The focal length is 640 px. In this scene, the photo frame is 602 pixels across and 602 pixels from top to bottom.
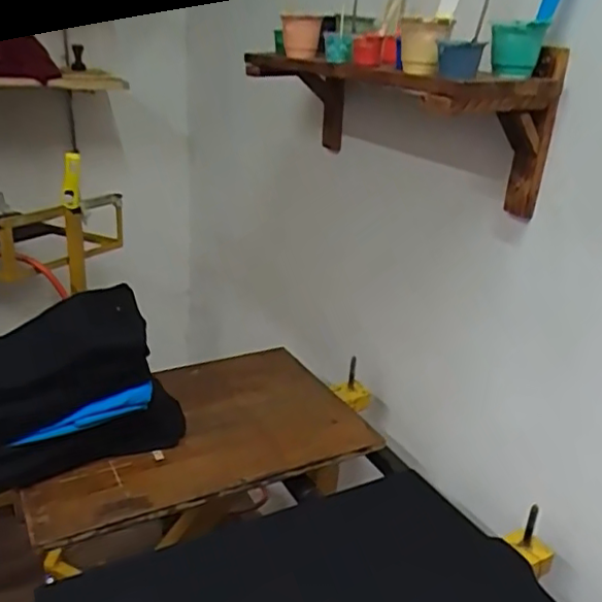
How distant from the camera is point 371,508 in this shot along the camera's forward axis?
3.403 ft

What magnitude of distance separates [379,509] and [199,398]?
1.416 feet

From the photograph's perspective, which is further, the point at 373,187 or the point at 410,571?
the point at 373,187

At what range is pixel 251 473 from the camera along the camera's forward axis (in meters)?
1.055

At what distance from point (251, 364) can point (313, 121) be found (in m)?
0.718

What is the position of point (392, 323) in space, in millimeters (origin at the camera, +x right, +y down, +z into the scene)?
(222, 54, 1553)

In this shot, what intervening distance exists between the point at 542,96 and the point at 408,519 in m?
0.683

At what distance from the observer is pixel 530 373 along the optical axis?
1244 millimetres

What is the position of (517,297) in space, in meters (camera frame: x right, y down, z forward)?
(0.395, -0.007, 1.165)

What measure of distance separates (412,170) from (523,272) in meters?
0.326

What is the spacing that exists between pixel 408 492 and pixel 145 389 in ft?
1.489

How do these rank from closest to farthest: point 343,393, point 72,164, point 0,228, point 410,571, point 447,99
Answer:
point 447,99
point 410,571
point 343,393
point 0,228
point 72,164

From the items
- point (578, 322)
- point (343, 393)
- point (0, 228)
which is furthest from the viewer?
point (0, 228)

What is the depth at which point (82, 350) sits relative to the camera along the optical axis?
0.960m

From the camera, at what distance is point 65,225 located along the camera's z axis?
1701 mm

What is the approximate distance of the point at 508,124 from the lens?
3.142 feet

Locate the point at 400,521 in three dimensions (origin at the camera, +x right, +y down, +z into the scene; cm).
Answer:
(16.0, 35.5, 103.1)

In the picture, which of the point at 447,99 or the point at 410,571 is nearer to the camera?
the point at 447,99

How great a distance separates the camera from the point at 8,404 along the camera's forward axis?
3.004ft

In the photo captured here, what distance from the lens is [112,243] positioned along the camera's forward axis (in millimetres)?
1778

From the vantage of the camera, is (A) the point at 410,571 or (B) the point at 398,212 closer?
(A) the point at 410,571

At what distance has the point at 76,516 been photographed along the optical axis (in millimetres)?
938

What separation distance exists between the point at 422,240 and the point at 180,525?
79.6cm
